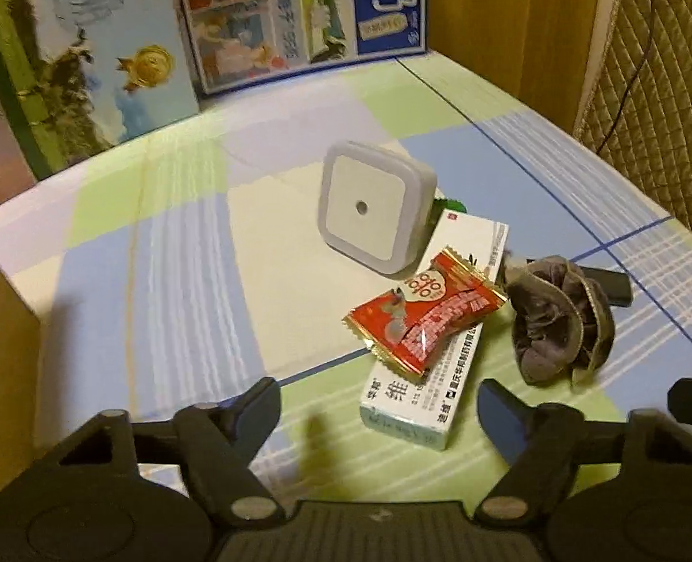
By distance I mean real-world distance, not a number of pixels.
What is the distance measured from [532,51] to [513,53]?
5.2 cm

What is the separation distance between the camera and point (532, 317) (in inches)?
6.89

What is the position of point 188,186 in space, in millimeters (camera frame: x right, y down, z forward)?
(-131, -78, 332)

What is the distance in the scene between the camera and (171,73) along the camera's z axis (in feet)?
1.247

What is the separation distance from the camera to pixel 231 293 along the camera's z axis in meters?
0.251

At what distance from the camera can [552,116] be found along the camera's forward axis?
809 millimetres

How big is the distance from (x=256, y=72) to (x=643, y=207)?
1.380ft

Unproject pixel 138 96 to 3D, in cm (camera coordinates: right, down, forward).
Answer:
(-21.9, -18.9, 37.8)

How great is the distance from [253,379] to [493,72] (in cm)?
69.7

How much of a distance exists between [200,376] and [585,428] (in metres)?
0.187

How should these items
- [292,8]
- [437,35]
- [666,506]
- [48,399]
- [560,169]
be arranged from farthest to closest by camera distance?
[437,35]
[292,8]
[560,169]
[48,399]
[666,506]

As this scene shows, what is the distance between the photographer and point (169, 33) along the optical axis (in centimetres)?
34.8

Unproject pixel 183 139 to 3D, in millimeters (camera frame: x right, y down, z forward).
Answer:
(-164, -140, 390)

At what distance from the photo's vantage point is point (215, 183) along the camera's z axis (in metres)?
0.329

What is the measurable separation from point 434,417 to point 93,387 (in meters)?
0.190

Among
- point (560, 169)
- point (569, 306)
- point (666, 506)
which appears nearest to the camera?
point (666, 506)

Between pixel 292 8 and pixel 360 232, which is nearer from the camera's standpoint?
pixel 360 232

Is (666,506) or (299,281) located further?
(299,281)

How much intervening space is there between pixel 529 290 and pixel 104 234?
0.305m

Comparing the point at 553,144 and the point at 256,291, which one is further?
the point at 553,144

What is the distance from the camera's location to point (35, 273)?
283mm

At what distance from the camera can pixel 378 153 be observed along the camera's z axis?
225mm

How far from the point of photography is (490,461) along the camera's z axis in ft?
0.560
